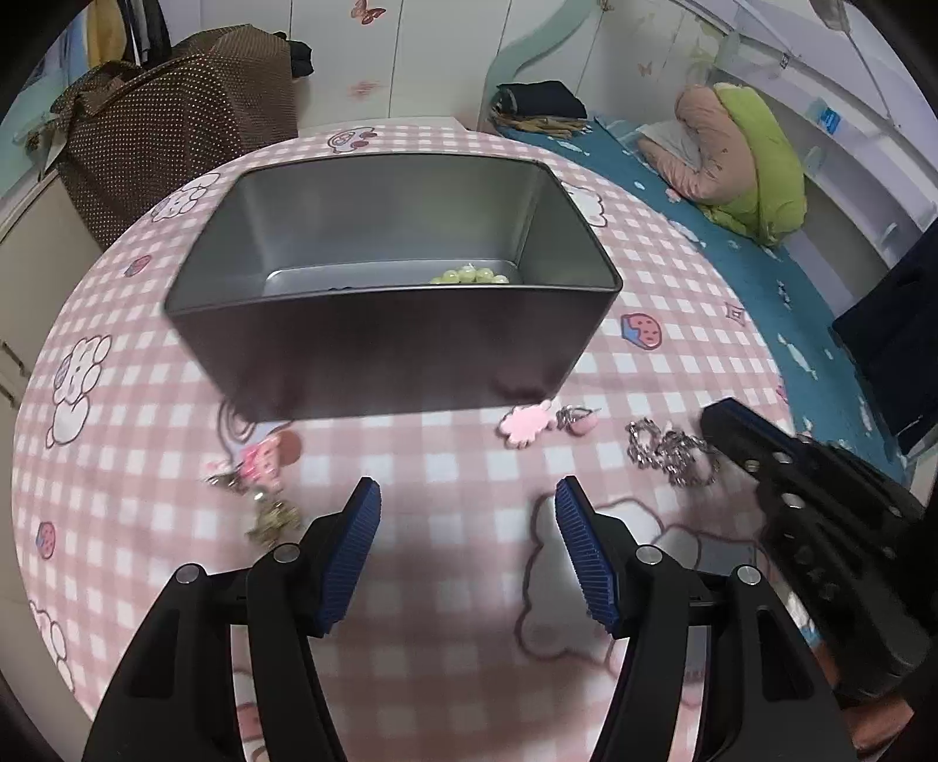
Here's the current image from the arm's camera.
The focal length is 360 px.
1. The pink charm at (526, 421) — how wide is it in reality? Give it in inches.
0.6 inches, roughly.
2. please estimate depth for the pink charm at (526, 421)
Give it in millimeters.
About 147 millimeters.
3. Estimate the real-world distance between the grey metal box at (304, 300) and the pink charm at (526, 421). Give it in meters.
0.096 meters or so.
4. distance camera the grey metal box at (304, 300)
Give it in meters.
0.089 meters or so.
